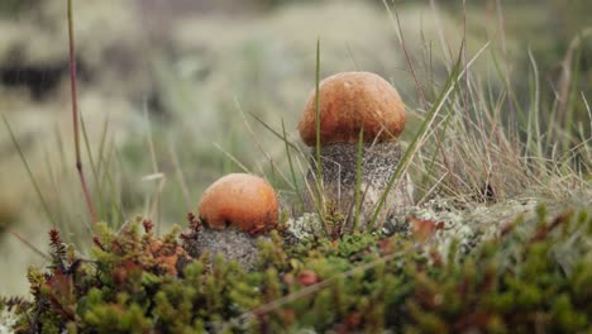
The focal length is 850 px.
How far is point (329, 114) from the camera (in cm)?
45.1
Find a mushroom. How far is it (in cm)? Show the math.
Position in the image: (343, 139)
Endpoints: (345, 72), (367, 223)
Apparent span = √((367 − 345)² + (223 − 72)²) = 153 px
Physical span ≈ 8.1 cm
Distance from the camera = focal length × physical span / apparent span = 850 × 8.1 / 153 = 45.0 cm
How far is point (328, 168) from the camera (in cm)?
47.6
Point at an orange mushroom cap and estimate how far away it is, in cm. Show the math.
Position in the image: (353, 110)
Endpoints: (300, 119), (404, 104)
Apparent span = √((404 − 300)² + (119 − 104)²) = 105 px
Physical span ≈ 5.5 cm
Distance from the camera = focal length × physical span / apparent span = 850 × 5.5 / 105 = 44.5 cm
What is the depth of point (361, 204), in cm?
45.7
